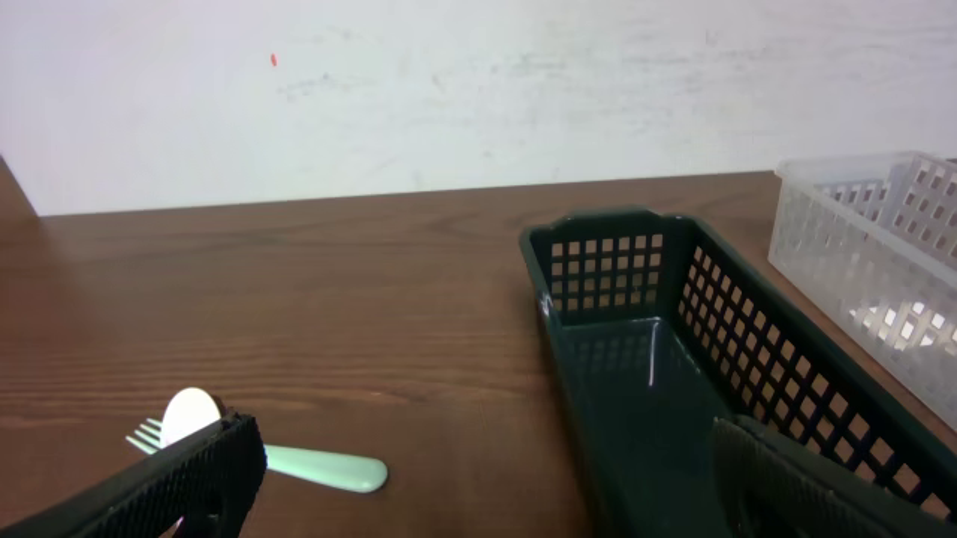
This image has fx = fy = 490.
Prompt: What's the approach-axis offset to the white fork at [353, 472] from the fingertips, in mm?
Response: 123

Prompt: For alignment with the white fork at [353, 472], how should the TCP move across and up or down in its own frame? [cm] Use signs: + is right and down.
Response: -7, 15

